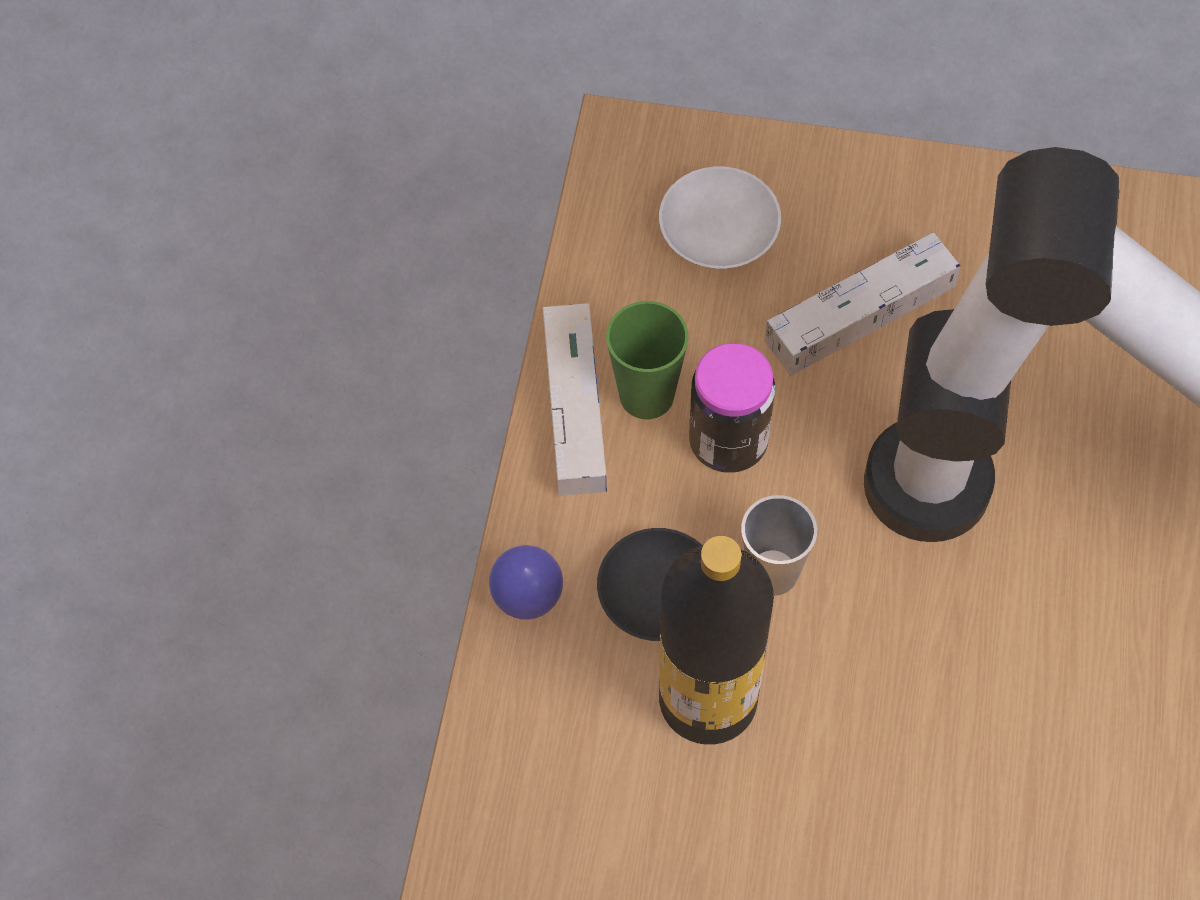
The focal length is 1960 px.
[request] Is the jar seen at (731, 407) farther from the camera than the spot at pixel (258, 743), or is it the other way around?
[reply] the spot at pixel (258, 743)
[request] Not the pixel distance, the real one: how far is the box seen at (574, 400) from the cup seen at (779, 538) in m? Round it.
[reply] about 0.2 m
[request] Estimate how far from the lens the cup seen at (779, 538) is. I need it in m. Round it.
[reply] about 1.8 m
[request] Quick one: depth of the box seen at (574, 400) in m? Round it.
[reply] about 1.8 m
[request] Find the depth of the spot at pixel (964, 883). I need it in m. Round it.
[reply] about 1.7 m
[request] How far off is the spot at pixel (524, 325) from whoever took this picture in m? Round it.
[reply] about 2.9 m
[request] Estimate how far the spot at pixel (478, 830) lies from the jar seen at (731, 407) in the physical scene. I need it in m. Round it.
[reply] about 0.4 m
[request] distance from camera to the spot at pixel (601, 121) in m? Round it.
[reply] about 2.0 m
